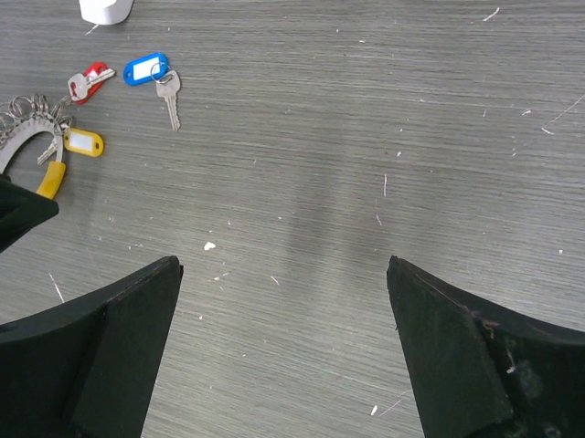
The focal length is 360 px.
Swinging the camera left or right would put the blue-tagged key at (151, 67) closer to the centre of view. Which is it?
left
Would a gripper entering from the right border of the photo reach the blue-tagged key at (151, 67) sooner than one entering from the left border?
no
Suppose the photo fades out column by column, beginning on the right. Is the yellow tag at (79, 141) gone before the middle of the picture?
no
